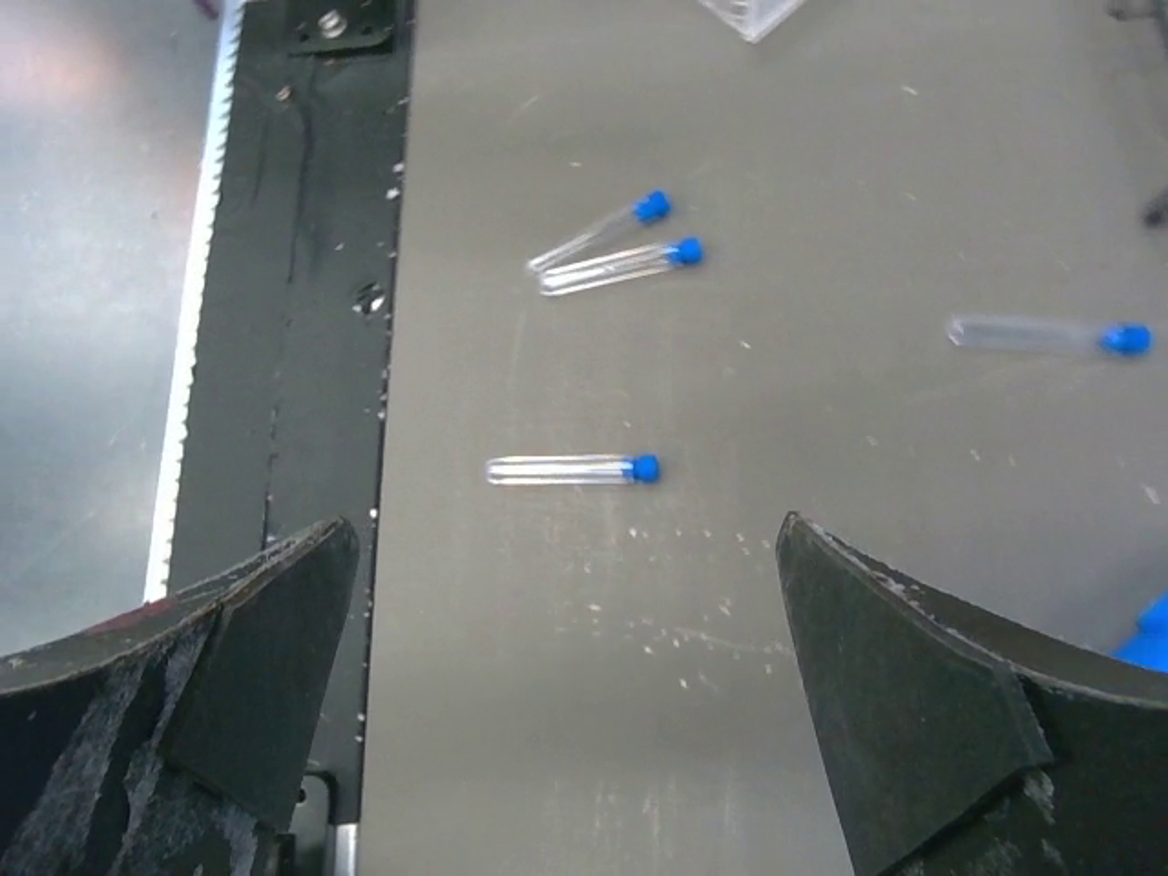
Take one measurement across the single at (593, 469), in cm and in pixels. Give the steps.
Real size ≈ 9.0 cm
Opposite edges: (486, 469), (659, 469)
Size in the image = 659 - 486 = 173 px
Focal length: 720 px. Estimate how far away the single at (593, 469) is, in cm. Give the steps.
Distance = focal length × real size / size in the image = 720 × 9.0 / 173 = 37.5 cm
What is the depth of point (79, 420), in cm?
40.6
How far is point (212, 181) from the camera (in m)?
0.43
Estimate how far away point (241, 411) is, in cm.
39.4
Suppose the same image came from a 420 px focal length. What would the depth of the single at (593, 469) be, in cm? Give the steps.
Distance = focal length × real size / size in the image = 420 × 9.0 / 173 = 21.8 cm
